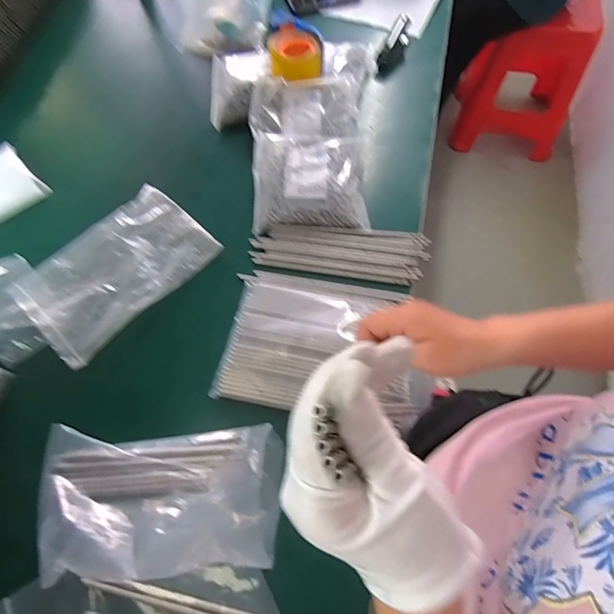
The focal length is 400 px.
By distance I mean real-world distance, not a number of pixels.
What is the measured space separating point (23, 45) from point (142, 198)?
540 mm

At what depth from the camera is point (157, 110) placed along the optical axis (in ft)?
3.37

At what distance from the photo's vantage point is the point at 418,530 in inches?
6.38

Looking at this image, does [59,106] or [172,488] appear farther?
[59,106]

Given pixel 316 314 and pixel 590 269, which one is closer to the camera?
pixel 316 314

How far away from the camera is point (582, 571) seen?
19.2 cm

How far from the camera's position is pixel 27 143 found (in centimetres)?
86.1

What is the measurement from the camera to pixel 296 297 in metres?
0.62

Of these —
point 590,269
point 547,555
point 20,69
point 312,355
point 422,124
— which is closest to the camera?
point 547,555

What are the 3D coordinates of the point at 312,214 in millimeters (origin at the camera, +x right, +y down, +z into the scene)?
(10, -151, 662)

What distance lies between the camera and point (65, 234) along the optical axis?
0.79 m

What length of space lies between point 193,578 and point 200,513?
6.5 cm

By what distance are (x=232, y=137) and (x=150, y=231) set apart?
0.26 meters

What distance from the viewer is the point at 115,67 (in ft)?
3.21

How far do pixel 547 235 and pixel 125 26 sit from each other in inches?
58.15

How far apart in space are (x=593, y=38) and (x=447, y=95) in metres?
0.58

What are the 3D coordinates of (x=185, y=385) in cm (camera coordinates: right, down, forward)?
(-22.5, 14.5, 74.5)

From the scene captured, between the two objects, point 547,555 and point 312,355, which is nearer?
point 547,555

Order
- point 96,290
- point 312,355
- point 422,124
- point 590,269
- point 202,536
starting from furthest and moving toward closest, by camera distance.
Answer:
point 590,269
point 422,124
point 96,290
point 312,355
point 202,536

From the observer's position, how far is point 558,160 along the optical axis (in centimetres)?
150.7

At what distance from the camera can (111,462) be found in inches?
20.99

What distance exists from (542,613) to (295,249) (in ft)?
1.76

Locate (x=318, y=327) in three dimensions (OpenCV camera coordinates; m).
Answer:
(0.016, 0.030, 0.593)
